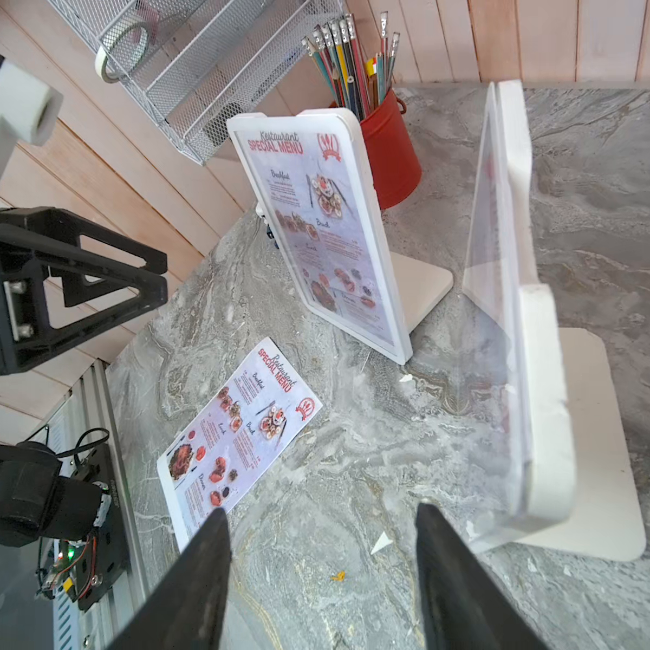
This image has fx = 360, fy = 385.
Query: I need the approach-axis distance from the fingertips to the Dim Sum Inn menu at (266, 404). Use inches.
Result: 11.0
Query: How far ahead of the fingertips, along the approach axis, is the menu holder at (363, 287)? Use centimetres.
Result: 23.9
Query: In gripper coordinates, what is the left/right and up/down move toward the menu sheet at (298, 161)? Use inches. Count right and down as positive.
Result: (-0.9, -2.6)
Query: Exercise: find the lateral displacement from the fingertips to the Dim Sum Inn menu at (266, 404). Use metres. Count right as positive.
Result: -0.074
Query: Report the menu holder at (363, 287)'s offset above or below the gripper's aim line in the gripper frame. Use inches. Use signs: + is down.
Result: 1.3
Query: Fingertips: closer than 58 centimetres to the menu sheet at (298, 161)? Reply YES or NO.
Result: YES
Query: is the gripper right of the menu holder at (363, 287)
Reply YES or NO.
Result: NO
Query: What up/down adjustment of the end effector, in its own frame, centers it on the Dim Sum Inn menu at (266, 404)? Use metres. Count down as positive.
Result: 0.187
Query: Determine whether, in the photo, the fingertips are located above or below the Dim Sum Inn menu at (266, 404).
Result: below
